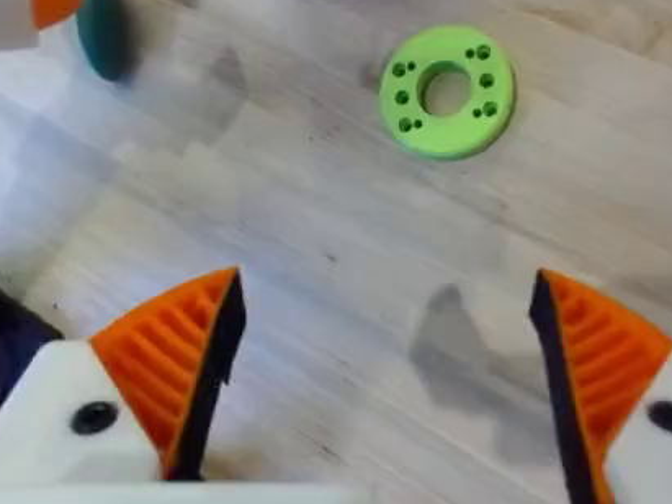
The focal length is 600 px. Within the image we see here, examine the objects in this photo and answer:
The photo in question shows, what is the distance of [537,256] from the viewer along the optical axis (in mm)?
386

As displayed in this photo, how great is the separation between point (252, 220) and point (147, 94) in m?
0.145

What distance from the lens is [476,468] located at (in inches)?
15.50

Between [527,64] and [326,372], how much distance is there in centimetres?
25.6

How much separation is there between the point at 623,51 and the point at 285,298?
28.6 centimetres

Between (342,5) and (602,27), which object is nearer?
(602,27)

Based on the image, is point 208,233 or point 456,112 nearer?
point 456,112

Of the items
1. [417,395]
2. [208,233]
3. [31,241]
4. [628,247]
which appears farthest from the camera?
[31,241]

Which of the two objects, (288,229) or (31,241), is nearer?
(288,229)

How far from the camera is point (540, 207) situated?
1.270ft

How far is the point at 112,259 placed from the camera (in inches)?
20.02

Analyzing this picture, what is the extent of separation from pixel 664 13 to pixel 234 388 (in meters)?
0.394

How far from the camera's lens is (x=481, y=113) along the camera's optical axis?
38.7 centimetres

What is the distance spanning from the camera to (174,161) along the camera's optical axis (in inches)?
19.34

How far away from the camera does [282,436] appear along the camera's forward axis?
44.6 cm

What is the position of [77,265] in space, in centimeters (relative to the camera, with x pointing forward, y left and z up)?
(52.1, 21.8, -1.2)

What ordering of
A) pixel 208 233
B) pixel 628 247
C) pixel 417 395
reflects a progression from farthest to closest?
pixel 208 233 > pixel 417 395 > pixel 628 247

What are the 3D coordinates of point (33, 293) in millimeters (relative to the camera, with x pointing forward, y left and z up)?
(537, 262, -36)

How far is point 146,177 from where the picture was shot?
0.500 meters

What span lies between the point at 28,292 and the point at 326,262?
28.0cm

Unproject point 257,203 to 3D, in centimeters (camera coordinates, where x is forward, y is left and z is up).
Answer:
(46.2, 5.9, 3.7)

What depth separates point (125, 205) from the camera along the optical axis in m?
0.506

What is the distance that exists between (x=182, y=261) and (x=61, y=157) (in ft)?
0.503
